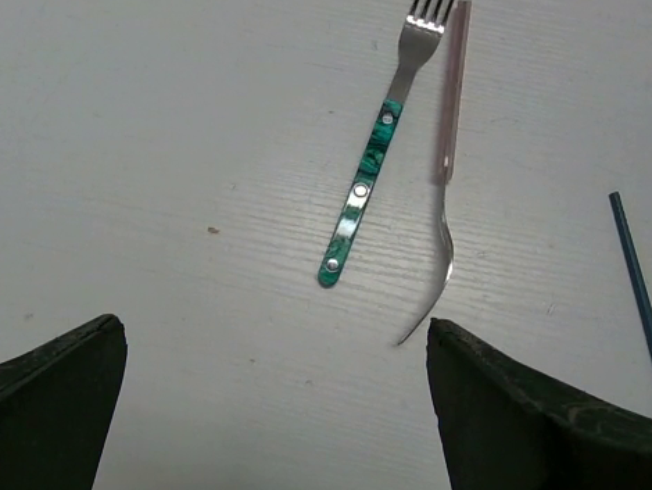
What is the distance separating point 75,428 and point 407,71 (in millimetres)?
288

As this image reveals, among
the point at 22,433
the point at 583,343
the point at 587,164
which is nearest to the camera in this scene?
the point at 22,433

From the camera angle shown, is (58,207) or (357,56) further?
(357,56)

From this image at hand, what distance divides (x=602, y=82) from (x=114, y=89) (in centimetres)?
30.0

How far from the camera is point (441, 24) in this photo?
34.5 cm

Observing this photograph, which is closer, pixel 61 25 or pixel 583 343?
pixel 583 343

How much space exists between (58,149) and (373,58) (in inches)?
7.98

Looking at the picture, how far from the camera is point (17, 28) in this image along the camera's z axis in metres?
0.346

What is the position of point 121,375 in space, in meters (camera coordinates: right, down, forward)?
(-0.056, 0.035, 0.143)

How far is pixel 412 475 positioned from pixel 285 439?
7.2 centimetres

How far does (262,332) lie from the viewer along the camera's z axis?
309mm

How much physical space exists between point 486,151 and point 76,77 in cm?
25.8

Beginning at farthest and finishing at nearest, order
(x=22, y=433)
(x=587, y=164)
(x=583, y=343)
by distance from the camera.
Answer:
(x=587, y=164) → (x=583, y=343) → (x=22, y=433)

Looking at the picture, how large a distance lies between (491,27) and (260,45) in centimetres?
14.4

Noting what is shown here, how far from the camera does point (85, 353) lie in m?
0.118

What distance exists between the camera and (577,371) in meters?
0.307

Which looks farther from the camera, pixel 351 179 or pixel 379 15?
pixel 379 15

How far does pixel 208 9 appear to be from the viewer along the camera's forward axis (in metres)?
0.349

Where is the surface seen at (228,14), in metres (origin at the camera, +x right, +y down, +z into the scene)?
(-0.063, -0.146, 0.348)

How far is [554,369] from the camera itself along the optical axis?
307 millimetres

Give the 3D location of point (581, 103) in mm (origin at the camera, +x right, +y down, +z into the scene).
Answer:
(153, -85, 339)

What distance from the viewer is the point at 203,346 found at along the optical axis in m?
0.307

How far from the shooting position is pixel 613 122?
33.6 centimetres
